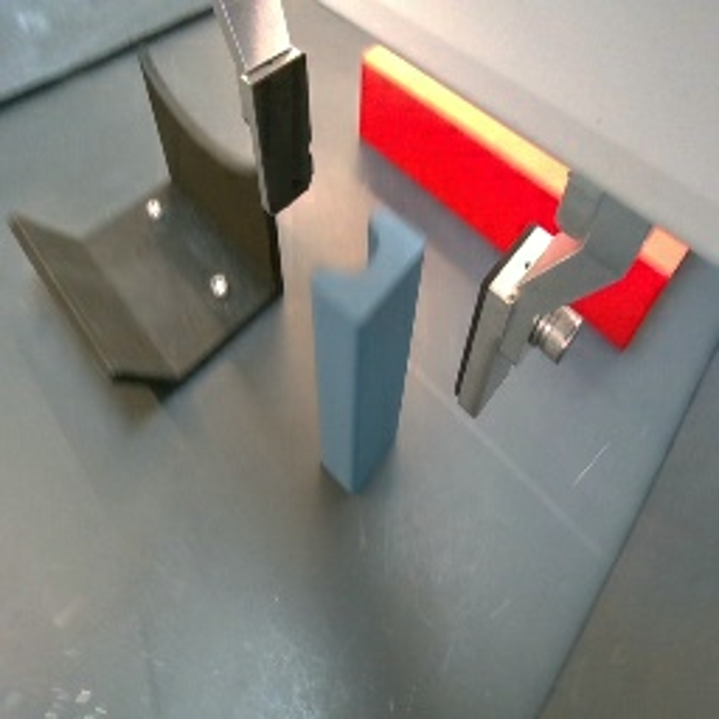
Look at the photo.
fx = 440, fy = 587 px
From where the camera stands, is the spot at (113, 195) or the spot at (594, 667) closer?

the spot at (594, 667)

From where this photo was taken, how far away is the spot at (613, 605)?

18.5 cm

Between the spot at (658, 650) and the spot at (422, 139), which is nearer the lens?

the spot at (658, 650)

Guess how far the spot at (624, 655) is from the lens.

16.8 cm

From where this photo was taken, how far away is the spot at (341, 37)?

43.7 cm

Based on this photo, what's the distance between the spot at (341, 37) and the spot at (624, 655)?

44.0 cm

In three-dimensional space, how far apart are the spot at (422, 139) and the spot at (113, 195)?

22.8 cm

